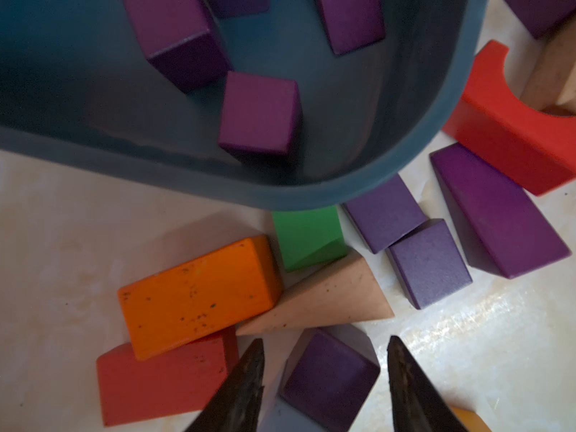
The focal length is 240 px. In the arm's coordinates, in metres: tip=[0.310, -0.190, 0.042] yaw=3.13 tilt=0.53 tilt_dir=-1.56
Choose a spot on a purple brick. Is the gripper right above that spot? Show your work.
Purple brick: at (522, 243)
Where the gripper would land: (323, 347)
Gap right in the image: about 0.086 m
Gap up in the image: about 0.037 m
Image right, in the arm's axes = (cos(yaw), sin(yaw)) = (cos(3.13), sin(3.13)) = (-1.000, 0.012)
Image up, in the arm's axes = (-sin(yaw), cos(yaw)) = (-0.012, -1.000)
Move = gap right * image right + gap up * image up = 0.086 * (-1.000, 0.012) + 0.037 * (-0.012, -1.000) = (-0.086, -0.036) m
New position = tip + move = (0.310, -0.190) + (-0.086, -0.036) = (0.224, -0.226) m
Length of the move = sqrt((-0.086)^2 + (-0.036)^2) = 0.093 m
Lined up (within 0.02 m)? 0.093 >= 0.02, so no
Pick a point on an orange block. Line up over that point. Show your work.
Orange block: at (225, 287)
Where the gripper would land: (323, 347)
Gap right in the image: about -0.039 m
Gap up in the image: about 0.022 m
Image right, in the arm's axes = (cos(yaw), sin(yaw)) = (cos(3.13), sin(3.13)) = (-1.000, 0.012)
Image up, in the arm's axes = (-sin(yaw), cos(yaw)) = (-0.012, -1.000)
Move = gap right * image right + gap up * image up = -0.039 * (-1.000, 0.012) + 0.022 * (-0.012, -1.000) = (0.039, -0.022) m
New position = tip + move = (0.310, -0.190) + (0.039, -0.022) = (0.349, -0.212) m
Length of the move = sqrt(0.039^2 + (-0.022)^2) = 0.045 m
Already lined up (within 0.02 m)? 0.045 >= 0.02, so no
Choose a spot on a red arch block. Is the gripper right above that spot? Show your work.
Red arch block: at (541, 149)
Where the gripper would land: (323, 347)
Gap right in the image: about 0.082 m
Gap up in the image: about 0.071 m
Image right, in the arm's axes = (cos(yaw), sin(yaw)) = (cos(3.13), sin(3.13)) = (-1.000, 0.012)
Image up, in the arm's axes = (-sin(yaw), cos(yaw)) = (-0.012, -1.000)
Move = gap right * image right + gap up * image up = 0.082 * (-1.000, 0.012) + 0.071 * (-0.012, -1.000) = (-0.083, -0.070) m
New position = tip + move = (0.310, -0.190) + (-0.083, -0.070) = (0.227, -0.260) m
Length of the move = sqrt((-0.083)^2 + (-0.070)^2) = 0.109 m
Lined up (within 0.02 m)? 0.109 >= 0.02, so no
